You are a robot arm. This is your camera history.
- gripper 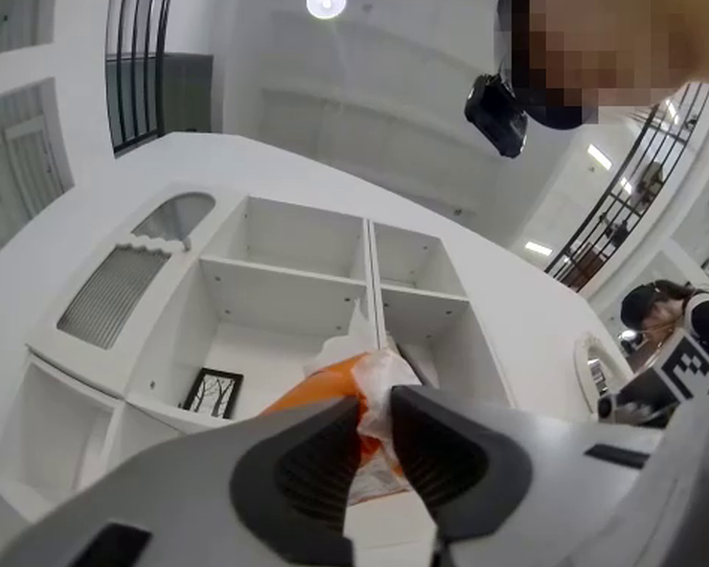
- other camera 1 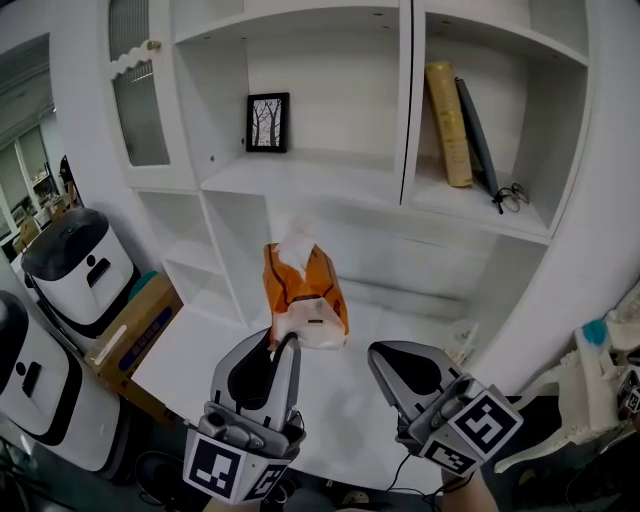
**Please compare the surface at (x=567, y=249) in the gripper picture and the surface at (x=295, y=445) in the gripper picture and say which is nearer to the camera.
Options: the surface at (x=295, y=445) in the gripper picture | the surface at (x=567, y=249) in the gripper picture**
the surface at (x=295, y=445) in the gripper picture

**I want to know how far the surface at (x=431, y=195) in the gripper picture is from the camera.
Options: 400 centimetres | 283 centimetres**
400 centimetres

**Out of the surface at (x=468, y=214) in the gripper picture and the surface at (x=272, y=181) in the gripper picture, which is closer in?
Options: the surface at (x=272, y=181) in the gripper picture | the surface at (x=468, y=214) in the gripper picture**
the surface at (x=272, y=181) in the gripper picture

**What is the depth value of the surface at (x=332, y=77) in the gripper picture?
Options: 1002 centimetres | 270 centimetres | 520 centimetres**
270 centimetres

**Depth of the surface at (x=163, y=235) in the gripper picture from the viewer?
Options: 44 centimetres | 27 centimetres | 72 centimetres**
44 centimetres

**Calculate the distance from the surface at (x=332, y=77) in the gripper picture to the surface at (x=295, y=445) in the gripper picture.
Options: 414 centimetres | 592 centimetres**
414 centimetres

